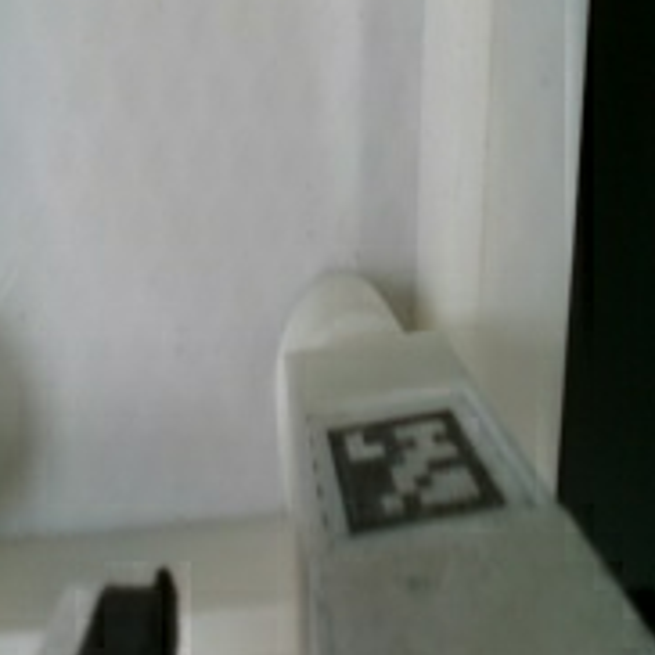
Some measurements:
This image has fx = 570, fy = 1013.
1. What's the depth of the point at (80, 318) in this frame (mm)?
Maybe 133 mm.
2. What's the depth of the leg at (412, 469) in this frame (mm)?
Maybe 78 mm.
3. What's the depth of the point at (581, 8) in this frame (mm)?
Maybe 115 mm.
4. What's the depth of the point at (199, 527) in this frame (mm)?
Maybe 141 mm.
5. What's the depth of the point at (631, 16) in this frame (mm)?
Maybe 144 mm.
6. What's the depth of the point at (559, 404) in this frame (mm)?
Maybe 125 mm.
